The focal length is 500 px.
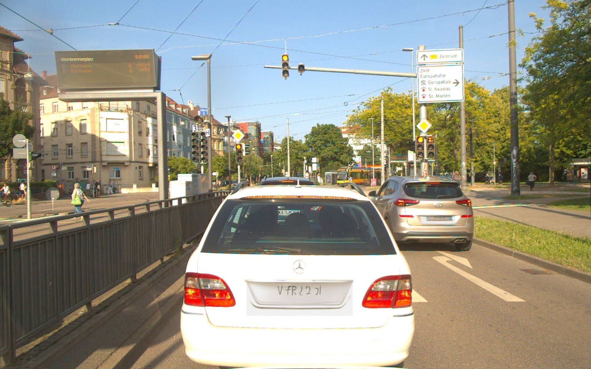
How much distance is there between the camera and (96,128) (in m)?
73.2

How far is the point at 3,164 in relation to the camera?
41.9 m

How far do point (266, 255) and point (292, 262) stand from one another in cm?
18

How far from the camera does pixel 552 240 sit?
11.0 meters

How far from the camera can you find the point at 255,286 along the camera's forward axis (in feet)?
10.7

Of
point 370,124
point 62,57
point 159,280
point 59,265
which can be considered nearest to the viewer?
point 59,265

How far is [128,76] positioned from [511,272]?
732 centimetres

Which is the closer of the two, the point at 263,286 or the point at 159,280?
the point at 263,286

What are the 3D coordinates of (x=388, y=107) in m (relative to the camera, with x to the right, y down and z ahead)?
(12.22, -9.77, 68.68)

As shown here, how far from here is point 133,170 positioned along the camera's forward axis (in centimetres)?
7568

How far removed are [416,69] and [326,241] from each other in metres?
16.7

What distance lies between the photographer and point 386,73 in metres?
19.2

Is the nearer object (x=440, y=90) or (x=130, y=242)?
(x=130, y=242)

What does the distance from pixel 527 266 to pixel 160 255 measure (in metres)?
6.51

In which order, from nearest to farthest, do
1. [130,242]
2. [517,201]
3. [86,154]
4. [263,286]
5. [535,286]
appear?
[263,286] → [130,242] → [535,286] → [517,201] → [86,154]

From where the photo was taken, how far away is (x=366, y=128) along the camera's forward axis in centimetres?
6946

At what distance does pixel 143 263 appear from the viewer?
264 inches

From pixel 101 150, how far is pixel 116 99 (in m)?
70.3

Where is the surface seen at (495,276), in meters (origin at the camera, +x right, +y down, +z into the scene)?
(3.22, 1.49, 8.18)

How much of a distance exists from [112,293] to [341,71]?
1493 cm

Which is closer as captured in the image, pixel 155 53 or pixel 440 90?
pixel 155 53

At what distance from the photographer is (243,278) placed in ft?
10.7

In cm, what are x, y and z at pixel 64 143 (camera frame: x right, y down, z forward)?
(-3605, -561, 7598)
